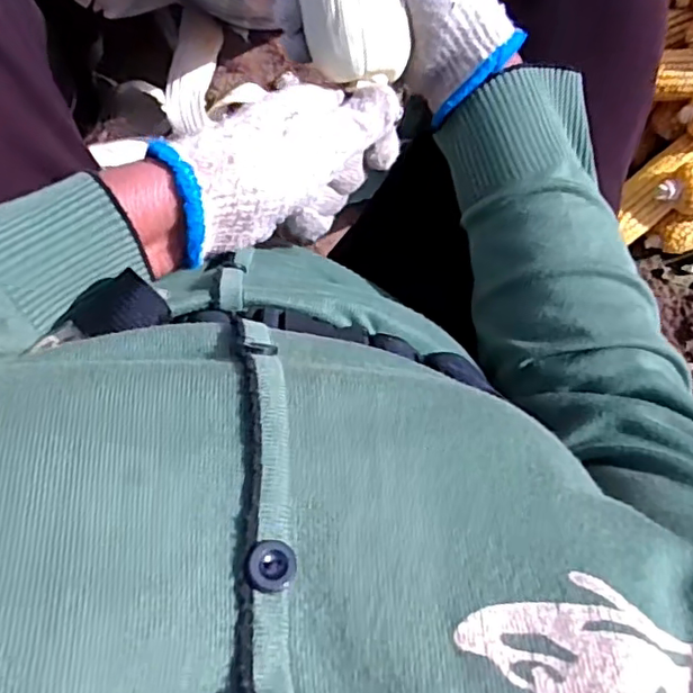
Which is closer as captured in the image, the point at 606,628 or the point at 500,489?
the point at 606,628

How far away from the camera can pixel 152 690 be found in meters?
0.15

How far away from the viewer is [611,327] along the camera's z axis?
0.32 metres

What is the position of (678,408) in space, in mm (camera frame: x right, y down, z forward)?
(152, 28, 304)

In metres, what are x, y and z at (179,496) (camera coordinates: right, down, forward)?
(-0.043, 0.039, 0.182)

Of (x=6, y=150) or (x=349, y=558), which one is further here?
(x=6, y=150)

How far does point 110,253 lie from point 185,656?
0.627 feet

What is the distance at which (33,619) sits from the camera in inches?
5.81

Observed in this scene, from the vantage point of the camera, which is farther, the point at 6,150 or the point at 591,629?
the point at 6,150

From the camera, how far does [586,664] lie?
0.16m

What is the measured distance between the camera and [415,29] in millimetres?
341

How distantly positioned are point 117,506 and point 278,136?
0.649 ft

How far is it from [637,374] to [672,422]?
0.092ft

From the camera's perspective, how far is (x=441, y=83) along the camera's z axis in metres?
0.36

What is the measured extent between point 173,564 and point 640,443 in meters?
0.21

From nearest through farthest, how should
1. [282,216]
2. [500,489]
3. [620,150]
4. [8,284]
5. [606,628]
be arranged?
[606,628] < [500,489] < [8,284] < [282,216] < [620,150]

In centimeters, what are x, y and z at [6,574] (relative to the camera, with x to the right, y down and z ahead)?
(-7.2, 4.8, 15.0)

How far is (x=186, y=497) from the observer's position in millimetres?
182

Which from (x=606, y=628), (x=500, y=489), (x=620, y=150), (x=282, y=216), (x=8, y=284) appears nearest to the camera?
(x=606, y=628)

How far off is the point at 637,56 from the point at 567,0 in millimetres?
58

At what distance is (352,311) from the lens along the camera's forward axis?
0.31 metres

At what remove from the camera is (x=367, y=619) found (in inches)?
6.80

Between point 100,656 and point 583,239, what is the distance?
0.900ft
